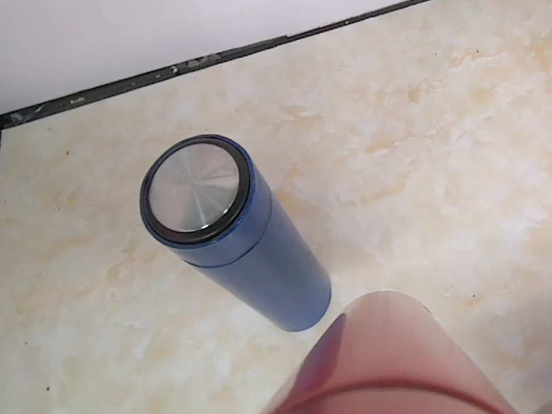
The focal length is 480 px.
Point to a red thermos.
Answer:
[387,392]

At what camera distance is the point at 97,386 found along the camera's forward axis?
483 millimetres

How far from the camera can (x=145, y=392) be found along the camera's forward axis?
46.6cm

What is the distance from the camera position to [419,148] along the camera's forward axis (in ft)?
1.552

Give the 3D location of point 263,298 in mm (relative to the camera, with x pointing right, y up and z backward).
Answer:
(-5, -58, -339)

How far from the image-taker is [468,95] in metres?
0.478

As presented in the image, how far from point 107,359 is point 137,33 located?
1.077 feet

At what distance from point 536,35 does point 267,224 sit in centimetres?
40.0

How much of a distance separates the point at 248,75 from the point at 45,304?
30.2cm

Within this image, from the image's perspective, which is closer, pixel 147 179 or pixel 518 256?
pixel 147 179

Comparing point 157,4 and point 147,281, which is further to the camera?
point 157,4

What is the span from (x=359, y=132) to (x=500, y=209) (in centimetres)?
16.5

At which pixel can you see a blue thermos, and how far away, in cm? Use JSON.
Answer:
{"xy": [231, 239], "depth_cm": 26.1}

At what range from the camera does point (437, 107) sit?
0.483 metres

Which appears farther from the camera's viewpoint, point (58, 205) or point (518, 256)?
point (58, 205)

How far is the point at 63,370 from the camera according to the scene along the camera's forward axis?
1.637 ft

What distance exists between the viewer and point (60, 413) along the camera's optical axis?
48.4cm

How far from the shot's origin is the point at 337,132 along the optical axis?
508mm

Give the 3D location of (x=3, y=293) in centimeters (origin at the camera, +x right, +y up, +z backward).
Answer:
(-26.2, -7.9, -55.3)
